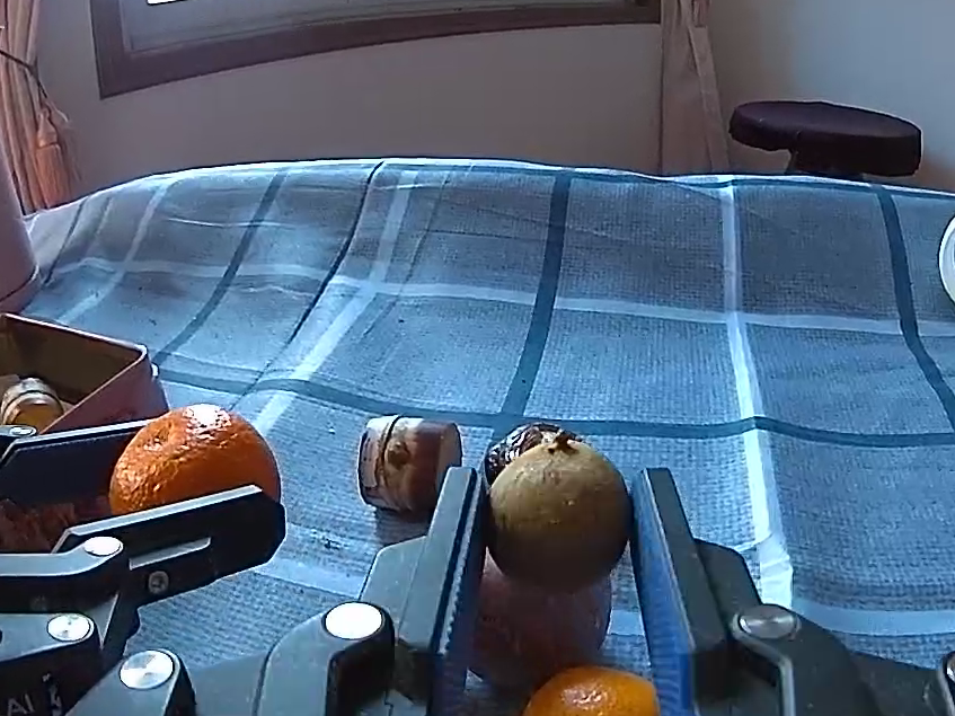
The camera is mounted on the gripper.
**Question:** Would a small pan to the right move the blue checked cloth seen at (803,364) closer to the edge of the picture? Format: JSON
**Answer:** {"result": "no"}

**Question:** To centre the blue checked cloth seen at (803,364) in the next shot, should the wrist yaw right or left? Format: JSON
**Answer:** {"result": "right"}

